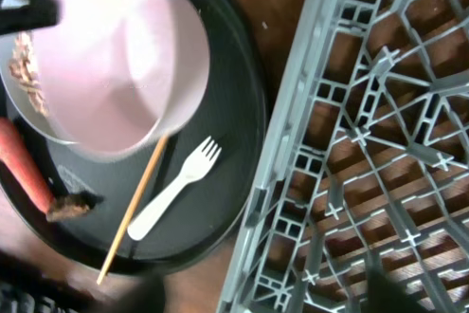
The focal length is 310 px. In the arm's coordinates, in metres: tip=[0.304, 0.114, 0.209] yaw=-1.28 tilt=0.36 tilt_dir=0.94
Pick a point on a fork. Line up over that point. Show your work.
Fork: at (200, 161)
Going straight down, the gripper lands at: (315, 175)
Offset right in the image ≈ -0.121 m
Offset up in the image ≈ 0.008 m
Image right, in the arm's axes = (cos(yaw), sin(yaw)) = (cos(-1.28), sin(-1.28)) = (0.287, -0.958)
Image up, in the arm's axes = (-sin(yaw), cos(yaw)) = (0.958, 0.287)
Move = offset right * image right + offset up * image up = -0.121 * (0.287, -0.958) + 0.008 * (0.958, 0.287) = (-0.027, 0.118) m
Target = tip + move = (0.304, 0.114) + (-0.027, 0.118) = (0.277, 0.232) m
Length of the move = sqrt((-0.027)^2 + 0.118^2) = 0.121 m
Lined up before moving (within 0.02 m)? 0.121 >= 0.02, so no
